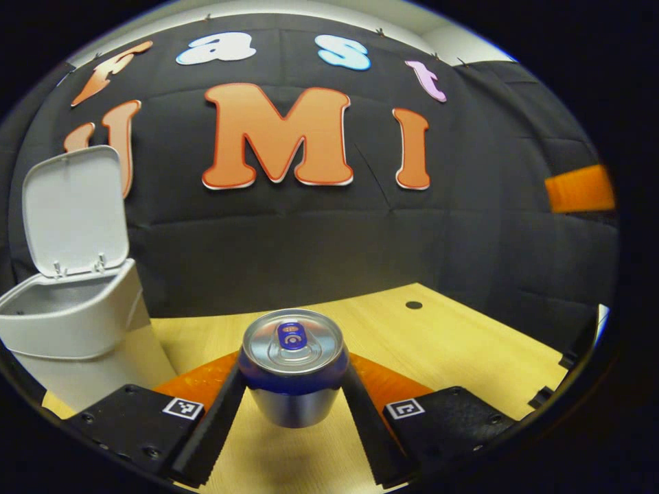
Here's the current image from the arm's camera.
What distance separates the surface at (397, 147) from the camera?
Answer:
About 60.3 centimeters from the camera.
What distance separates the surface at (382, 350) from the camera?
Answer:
About 47.5 centimeters from the camera.
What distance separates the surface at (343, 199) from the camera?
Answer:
About 58.9 centimeters from the camera.
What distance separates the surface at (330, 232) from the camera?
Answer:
About 60.9 centimeters from the camera.
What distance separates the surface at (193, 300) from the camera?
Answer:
About 53.3 centimeters from the camera.
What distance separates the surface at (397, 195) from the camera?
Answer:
About 65.3 centimeters from the camera.
